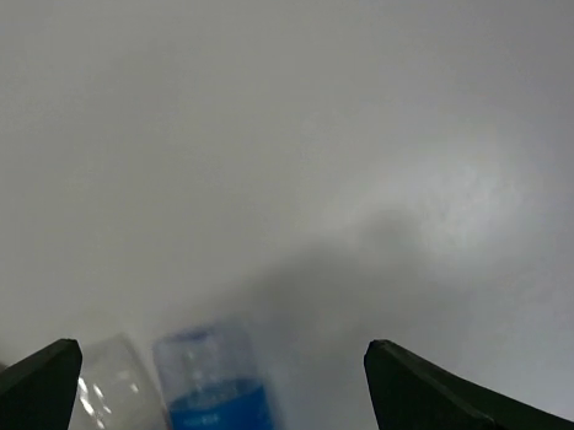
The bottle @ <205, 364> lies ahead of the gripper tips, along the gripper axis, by 10 centimetres.
